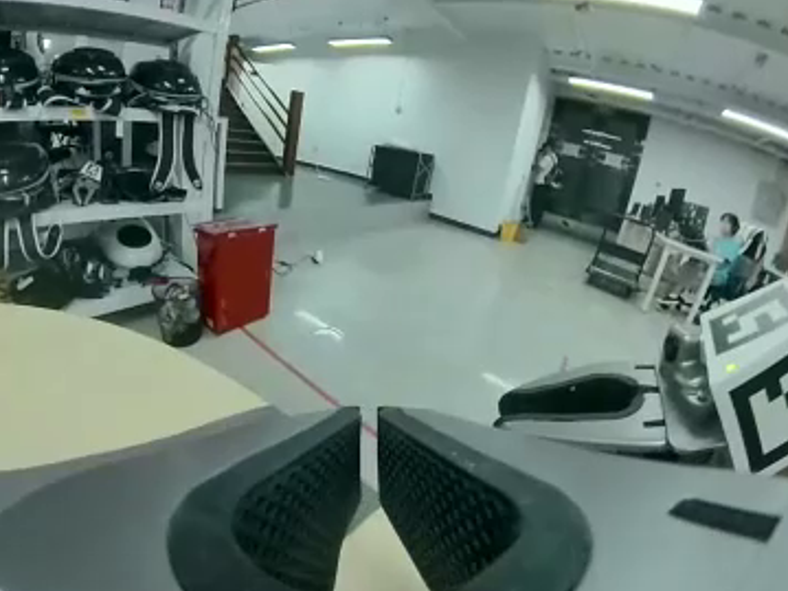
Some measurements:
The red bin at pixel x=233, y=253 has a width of 34.1 cm.
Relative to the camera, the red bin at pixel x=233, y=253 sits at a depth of 144.2 cm.
